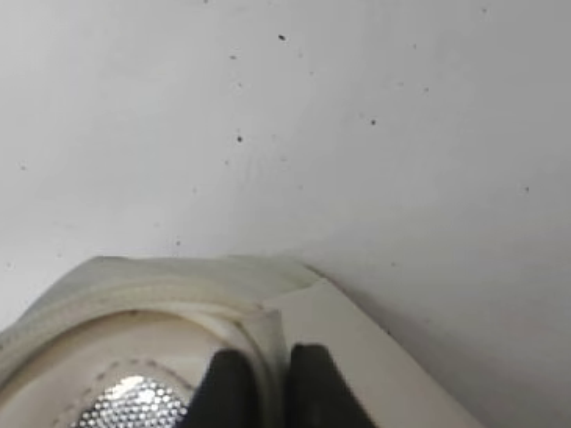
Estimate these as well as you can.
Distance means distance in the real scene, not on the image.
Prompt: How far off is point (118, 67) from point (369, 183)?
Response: 10.5 cm

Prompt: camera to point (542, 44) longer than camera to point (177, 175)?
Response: nope

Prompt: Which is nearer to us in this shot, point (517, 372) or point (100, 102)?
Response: point (517, 372)

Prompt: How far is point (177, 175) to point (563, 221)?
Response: 13.0 cm

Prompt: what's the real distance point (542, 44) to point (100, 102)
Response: 15.5 cm

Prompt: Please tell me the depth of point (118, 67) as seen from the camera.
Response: 28.3 cm

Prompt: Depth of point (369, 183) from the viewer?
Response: 24.7 cm

